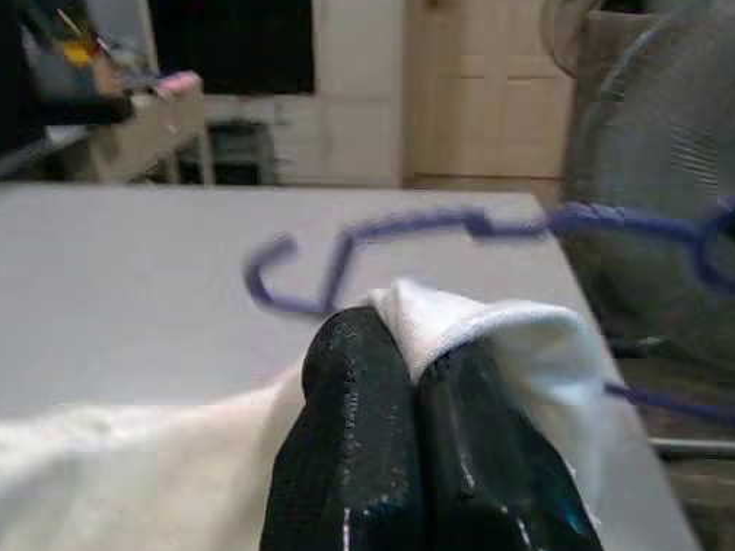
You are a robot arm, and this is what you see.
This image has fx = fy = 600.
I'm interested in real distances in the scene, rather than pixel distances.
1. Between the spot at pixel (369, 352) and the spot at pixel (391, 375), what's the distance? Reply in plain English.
That's roughly 5 mm.
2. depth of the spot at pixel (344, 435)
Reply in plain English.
62 mm or so.
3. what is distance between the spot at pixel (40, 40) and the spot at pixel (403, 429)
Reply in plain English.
Just about 1203 mm.
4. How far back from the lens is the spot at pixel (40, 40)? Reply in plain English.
The camera is 1024 mm from the spot at pixel (40, 40).
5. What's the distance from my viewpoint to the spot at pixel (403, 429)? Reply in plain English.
The spot at pixel (403, 429) sits about 65 mm away.
